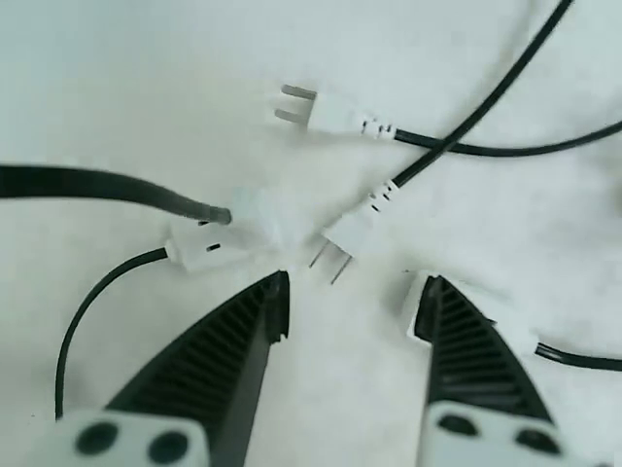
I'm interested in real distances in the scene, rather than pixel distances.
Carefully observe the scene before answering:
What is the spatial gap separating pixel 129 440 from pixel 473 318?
0.082 meters

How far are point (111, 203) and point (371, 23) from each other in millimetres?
153

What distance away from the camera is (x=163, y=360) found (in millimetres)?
95

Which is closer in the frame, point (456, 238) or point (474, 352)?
point (474, 352)

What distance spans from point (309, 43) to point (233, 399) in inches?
6.61

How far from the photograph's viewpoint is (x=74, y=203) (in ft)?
0.731

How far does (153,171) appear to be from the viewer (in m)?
0.217

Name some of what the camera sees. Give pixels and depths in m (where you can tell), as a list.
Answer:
- white block (225, 234): 0.214 m
- thin cord (83, 311)
- white plug (342, 236): 0.201 m
- black cord (472, 120)

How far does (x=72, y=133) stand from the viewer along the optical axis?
22.1cm

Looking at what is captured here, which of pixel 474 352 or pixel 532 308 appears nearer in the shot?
pixel 474 352

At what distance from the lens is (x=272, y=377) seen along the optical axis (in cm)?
21.8

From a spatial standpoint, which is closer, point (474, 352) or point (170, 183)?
point (474, 352)

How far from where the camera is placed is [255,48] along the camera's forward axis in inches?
8.15

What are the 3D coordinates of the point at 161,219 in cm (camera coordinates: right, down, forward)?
(-7.8, -0.7, 21.8)

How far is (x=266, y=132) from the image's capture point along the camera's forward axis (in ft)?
0.686

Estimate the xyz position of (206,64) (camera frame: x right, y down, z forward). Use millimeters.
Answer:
(-54, -81, 210)

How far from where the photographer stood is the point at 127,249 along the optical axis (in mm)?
221

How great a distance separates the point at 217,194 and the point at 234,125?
1.35 inches
